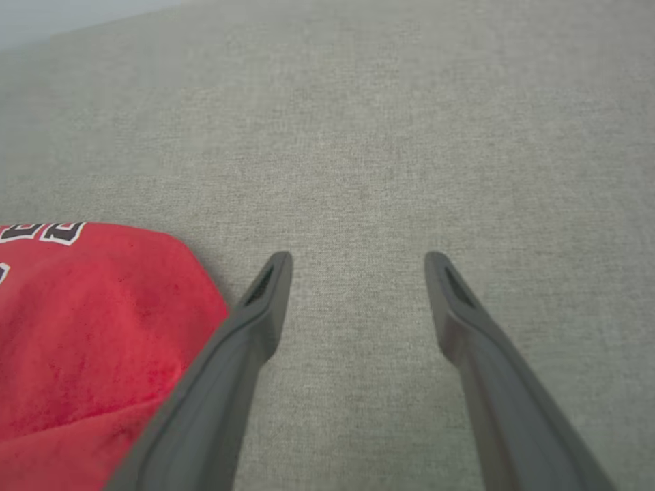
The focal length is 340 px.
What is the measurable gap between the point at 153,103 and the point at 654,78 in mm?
354

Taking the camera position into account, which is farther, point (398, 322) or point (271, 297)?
point (398, 322)

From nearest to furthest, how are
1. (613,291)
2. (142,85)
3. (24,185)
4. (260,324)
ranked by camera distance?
1. (260,324)
2. (613,291)
3. (24,185)
4. (142,85)

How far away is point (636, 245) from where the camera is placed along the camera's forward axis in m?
0.146

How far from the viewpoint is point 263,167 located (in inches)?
8.33

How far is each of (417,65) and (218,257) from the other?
0.612 feet

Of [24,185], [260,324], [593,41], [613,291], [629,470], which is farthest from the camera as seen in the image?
[24,185]

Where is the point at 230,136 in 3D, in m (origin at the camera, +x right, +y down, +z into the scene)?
(-0.066, -0.074, 0.231)

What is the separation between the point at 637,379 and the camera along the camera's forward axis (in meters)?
0.126

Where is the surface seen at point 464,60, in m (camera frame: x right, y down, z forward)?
(0.095, -0.130, 0.222)

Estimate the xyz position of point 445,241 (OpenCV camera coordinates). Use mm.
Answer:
(61, -2, 168)

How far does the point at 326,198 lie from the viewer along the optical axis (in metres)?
0.192

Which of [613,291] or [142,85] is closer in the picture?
[613,291]

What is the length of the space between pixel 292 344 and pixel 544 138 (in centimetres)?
18.2

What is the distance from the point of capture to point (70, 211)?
23.3 cm

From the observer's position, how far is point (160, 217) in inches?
8.35

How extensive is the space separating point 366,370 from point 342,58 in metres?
0.220

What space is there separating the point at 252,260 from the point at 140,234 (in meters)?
0.063

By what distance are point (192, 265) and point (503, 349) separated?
15.6 cm

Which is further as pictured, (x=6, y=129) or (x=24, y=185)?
(x=6, y=129)

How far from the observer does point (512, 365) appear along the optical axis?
0.217 feet

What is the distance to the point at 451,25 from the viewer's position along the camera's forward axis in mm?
244

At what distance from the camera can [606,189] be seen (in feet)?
0.530
